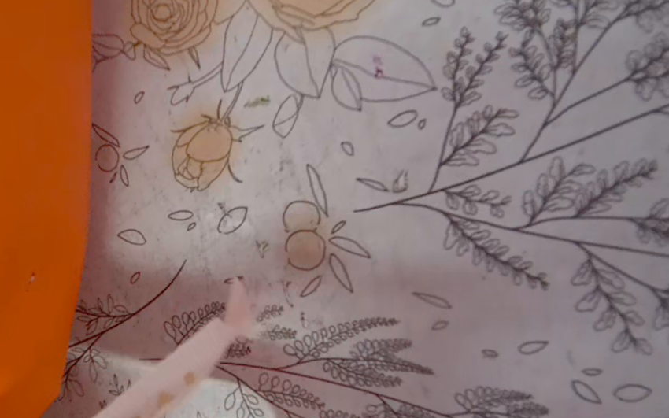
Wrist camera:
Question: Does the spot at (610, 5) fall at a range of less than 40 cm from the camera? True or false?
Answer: True

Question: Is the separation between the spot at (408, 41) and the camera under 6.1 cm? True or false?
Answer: False

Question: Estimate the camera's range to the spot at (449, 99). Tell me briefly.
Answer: The spot at (449, 99) is at a depth of 14.6 cm.

